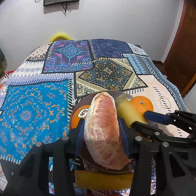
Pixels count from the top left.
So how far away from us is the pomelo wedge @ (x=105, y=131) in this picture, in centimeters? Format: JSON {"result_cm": 9.3}
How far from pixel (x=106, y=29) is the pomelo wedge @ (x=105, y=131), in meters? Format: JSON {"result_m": 1.278}
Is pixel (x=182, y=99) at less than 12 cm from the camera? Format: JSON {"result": false}
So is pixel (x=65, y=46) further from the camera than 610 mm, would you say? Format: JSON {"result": false}
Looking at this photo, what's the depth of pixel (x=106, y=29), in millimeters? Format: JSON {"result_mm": 964}
